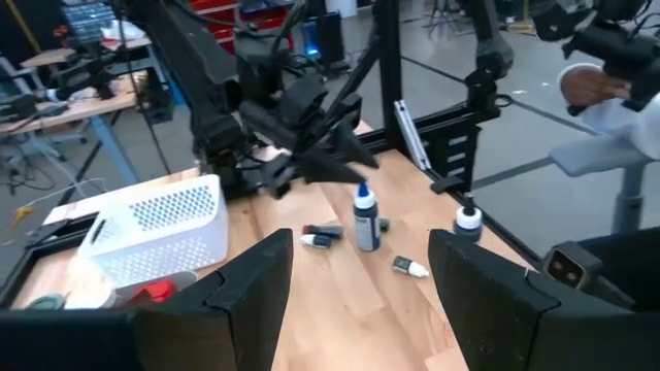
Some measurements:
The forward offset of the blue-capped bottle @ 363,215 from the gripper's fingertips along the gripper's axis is 32.6 centimeters.
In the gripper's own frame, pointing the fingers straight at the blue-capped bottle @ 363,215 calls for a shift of 3.1 centimeters to the right and 13.8 centimeters down.
